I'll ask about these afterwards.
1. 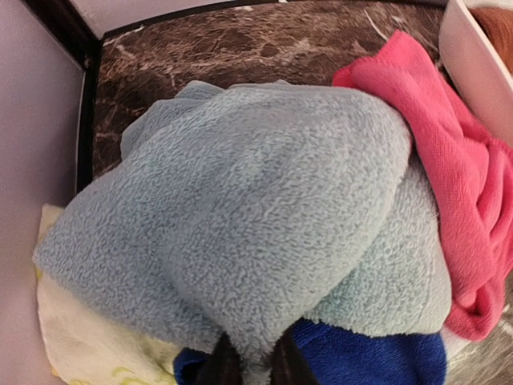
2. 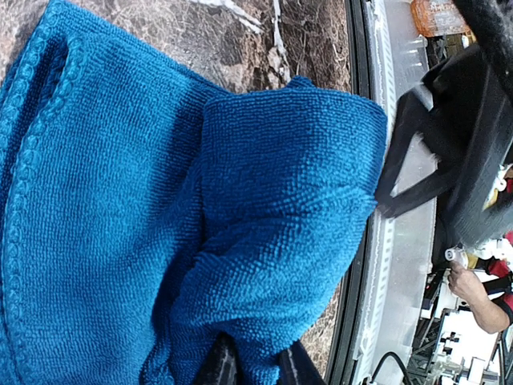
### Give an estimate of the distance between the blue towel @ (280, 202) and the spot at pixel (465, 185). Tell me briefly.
About 60 millimetres apart.

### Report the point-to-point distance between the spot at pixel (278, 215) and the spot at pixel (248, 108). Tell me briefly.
My estimate is 34 millimetres.

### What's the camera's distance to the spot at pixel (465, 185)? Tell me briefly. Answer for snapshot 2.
The spot at pixel (465, 185) sits about 68 millimetres away.

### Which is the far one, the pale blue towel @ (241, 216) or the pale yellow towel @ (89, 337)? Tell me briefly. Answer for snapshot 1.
The pale yellow towel sits farther back.

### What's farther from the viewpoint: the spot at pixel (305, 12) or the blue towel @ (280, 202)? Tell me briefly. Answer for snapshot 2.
It would be the spot at pixel (305, 12).

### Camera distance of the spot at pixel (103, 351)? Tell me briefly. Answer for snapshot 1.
Roughly 146 millimetres.

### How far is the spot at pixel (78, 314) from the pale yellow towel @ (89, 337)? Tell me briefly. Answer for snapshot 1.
~18 millimetres

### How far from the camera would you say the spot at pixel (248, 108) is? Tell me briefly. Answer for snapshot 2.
I'd estimate 83 millimetres.

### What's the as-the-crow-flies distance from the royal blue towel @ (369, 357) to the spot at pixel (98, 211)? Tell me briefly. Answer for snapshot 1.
It comes to 137 millimetres.

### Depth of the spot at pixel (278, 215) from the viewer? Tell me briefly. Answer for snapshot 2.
Looks like 77 millimetres.

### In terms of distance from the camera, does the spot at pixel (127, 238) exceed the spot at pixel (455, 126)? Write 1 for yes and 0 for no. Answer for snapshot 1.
0

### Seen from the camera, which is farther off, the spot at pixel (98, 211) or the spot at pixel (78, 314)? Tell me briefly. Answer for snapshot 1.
My answer is the spot at pixel (78, 314).

